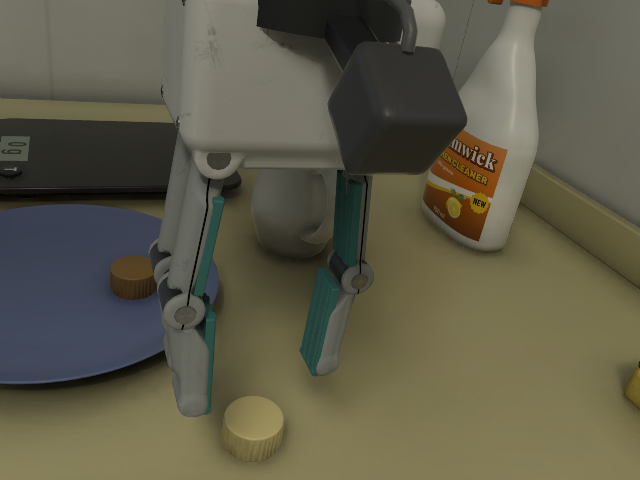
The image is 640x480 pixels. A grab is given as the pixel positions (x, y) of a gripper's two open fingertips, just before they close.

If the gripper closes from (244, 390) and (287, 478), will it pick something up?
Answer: Yes

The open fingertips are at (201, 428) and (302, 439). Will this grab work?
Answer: Yes

